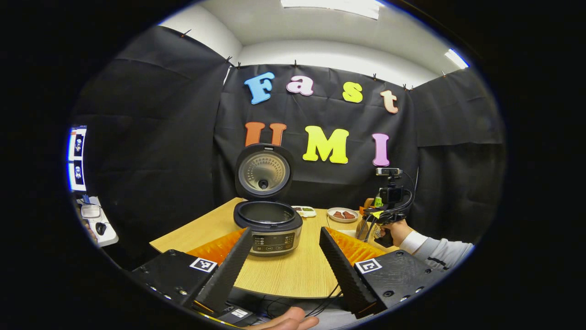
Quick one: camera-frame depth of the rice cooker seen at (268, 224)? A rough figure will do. Close to 15in.
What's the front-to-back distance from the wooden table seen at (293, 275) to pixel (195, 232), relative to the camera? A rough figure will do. 5in.
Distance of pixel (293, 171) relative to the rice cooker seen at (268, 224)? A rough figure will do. It comes to 10in.
